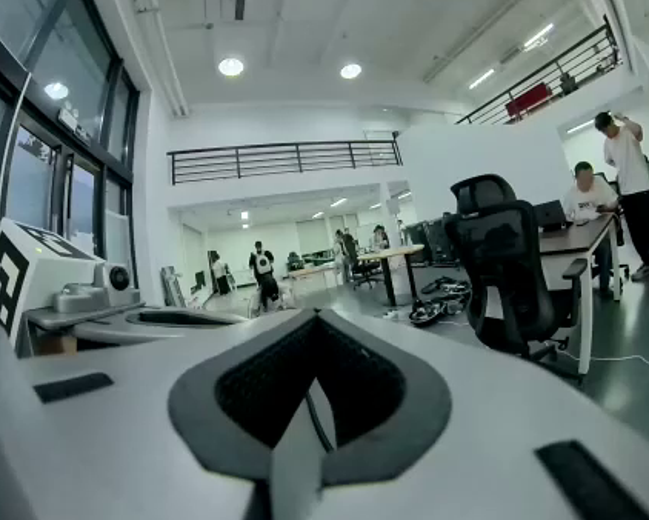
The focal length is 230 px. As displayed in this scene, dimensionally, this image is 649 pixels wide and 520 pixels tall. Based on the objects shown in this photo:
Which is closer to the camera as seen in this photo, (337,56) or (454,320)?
(454,320)

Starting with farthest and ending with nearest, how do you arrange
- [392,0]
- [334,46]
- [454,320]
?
1. [334,46]
2. [392,0]
3. [454,320]

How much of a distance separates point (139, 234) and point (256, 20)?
16.439ft

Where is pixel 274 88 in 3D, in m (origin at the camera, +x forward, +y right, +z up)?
(4.958, -1.345, 4.462)

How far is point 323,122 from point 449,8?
4589mm

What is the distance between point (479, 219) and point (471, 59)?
27.330 feet

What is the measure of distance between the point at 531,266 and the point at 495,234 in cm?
21.4

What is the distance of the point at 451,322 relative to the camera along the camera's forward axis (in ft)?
7.707

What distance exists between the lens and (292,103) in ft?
17.129

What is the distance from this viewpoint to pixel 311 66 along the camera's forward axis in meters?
5.043

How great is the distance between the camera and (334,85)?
5.464 metres

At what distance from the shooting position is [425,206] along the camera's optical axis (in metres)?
5.855

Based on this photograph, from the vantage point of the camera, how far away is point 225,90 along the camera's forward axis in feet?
14.984

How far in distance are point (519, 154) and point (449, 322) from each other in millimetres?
3534

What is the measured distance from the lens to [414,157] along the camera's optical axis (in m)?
5.747

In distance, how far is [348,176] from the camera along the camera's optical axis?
5.802 meters

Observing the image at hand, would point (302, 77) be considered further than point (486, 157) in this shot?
Yes

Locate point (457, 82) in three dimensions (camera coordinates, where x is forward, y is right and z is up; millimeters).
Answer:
(6209, 5051, 6185)

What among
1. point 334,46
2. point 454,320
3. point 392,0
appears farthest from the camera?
point 334,46

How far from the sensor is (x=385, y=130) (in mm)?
6348

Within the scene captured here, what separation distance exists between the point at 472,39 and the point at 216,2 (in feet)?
22.480

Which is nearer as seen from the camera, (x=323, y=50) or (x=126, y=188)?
(x=126, y=188)

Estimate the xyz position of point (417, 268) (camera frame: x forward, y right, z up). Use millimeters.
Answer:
(5595, 2265, -265)
